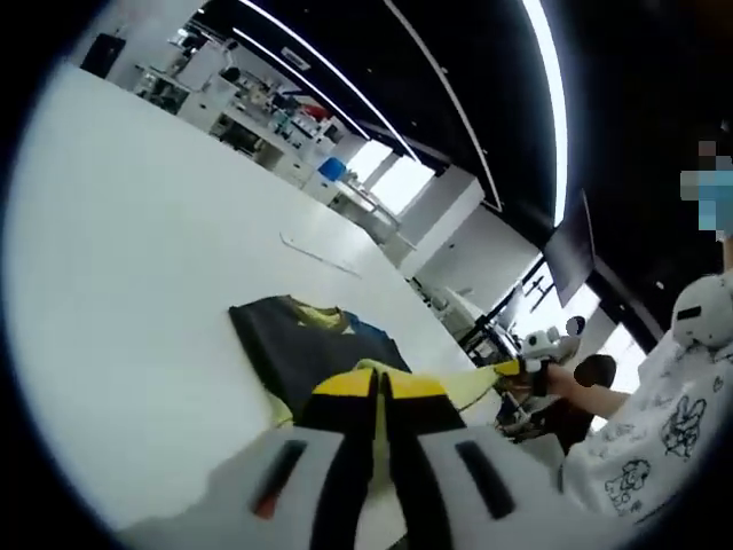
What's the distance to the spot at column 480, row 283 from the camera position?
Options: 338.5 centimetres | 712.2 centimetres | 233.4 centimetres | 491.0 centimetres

491.0 centimetres

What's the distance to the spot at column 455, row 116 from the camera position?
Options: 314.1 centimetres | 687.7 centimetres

314.1 centimetres

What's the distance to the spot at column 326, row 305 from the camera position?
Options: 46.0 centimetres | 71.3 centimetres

46.0 centimetres

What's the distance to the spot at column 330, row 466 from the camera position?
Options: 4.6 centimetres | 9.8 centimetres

4.6 centimetres

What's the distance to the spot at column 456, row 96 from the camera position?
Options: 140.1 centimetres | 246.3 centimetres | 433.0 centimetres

246.3 centimetres

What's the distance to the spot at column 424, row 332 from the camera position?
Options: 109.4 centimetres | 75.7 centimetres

75.7 centimetres

